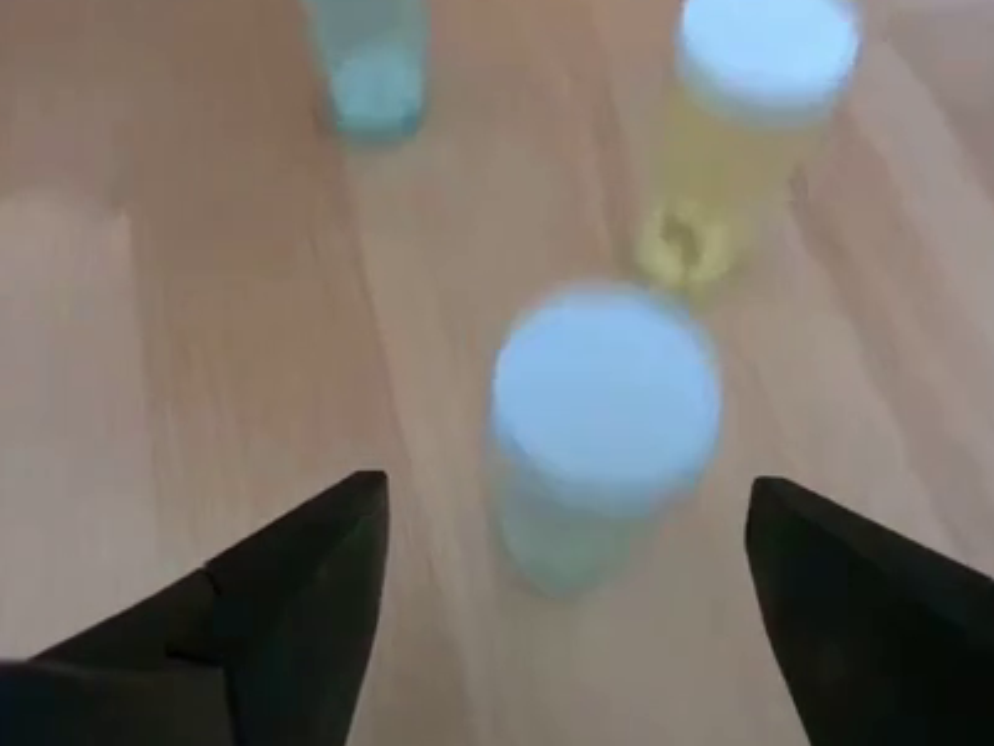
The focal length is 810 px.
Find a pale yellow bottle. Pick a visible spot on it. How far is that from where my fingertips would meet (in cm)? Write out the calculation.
Where the fingertips would meet: pixel (572, 518), depth ≈ 11.0 cm
Pale yellow bottle: pixel (769, 23), depth ≈ 11.5 cm
Forward = object depth − fingertip depth = 11.5 − 11.0 = 0.5 cm
Right of the fingertips ≈ 2.9 cm
Down from the fingertips ≈ -7.0 cm
Total distance = √(forward² + right² + down²) = √(0.5² + 2.9² + (-7.0)²) = 7.6 cm
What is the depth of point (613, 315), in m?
0.089
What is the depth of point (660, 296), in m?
0.166
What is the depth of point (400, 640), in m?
0.136
